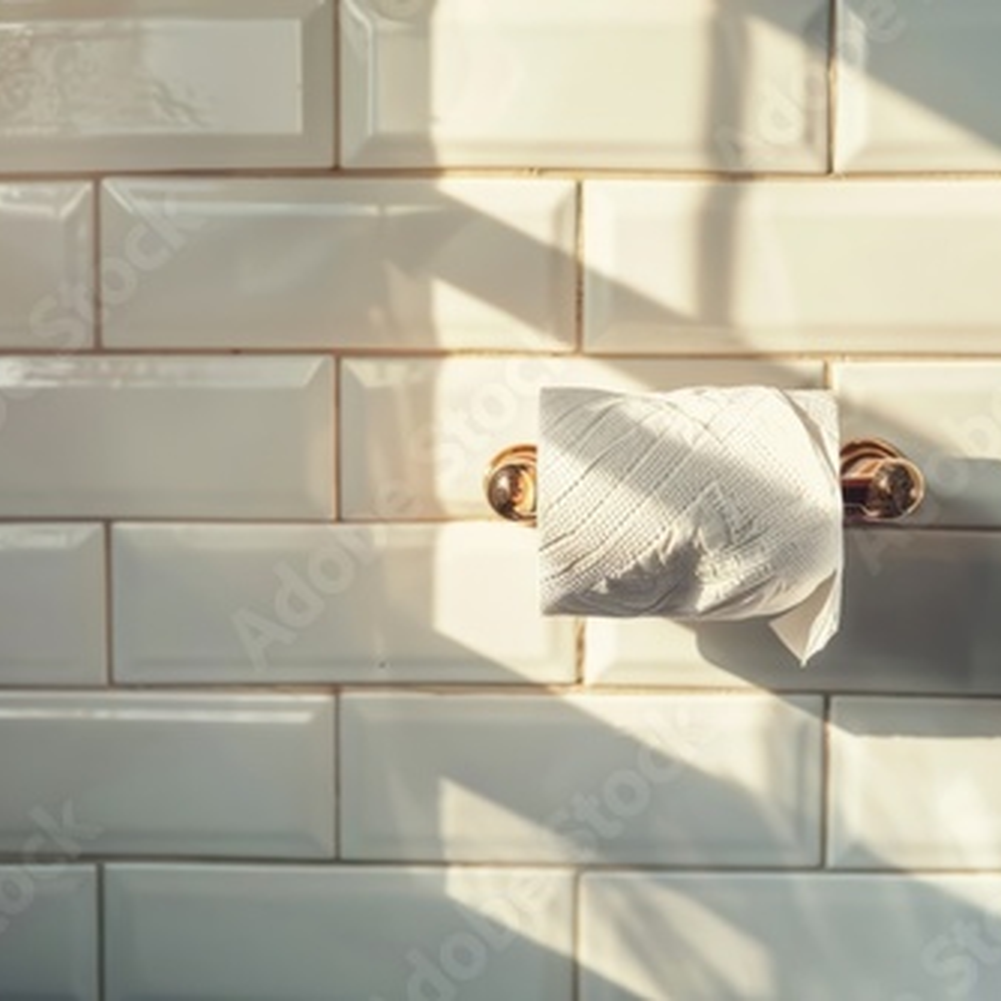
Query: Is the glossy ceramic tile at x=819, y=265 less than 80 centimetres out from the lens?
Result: No
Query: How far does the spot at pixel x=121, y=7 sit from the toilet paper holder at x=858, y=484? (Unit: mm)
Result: Approximately 335 millimetres
